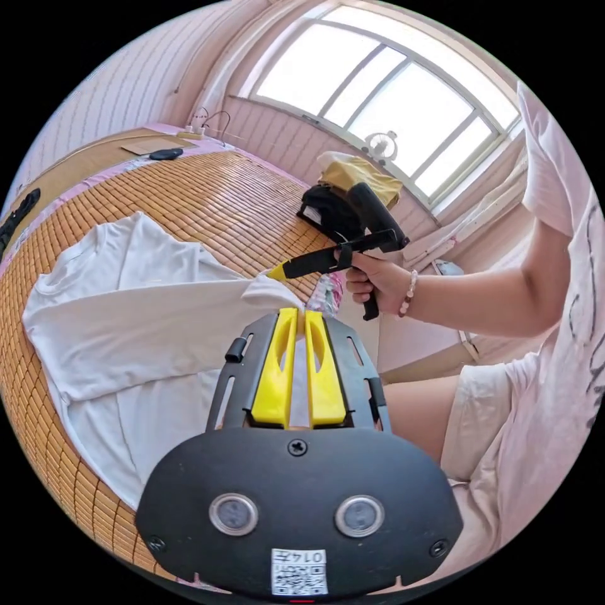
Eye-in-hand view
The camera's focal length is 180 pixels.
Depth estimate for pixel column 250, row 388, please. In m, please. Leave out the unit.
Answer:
0.068
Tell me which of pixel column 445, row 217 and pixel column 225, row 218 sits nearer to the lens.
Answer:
pixel column 225, row 218
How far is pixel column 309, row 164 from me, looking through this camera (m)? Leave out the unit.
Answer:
1.343
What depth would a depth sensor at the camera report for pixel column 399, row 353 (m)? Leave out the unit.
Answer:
1.161
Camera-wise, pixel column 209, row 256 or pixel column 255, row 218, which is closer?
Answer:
pixel column 209, row 256
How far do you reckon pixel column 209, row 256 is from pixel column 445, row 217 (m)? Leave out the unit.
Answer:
1.958
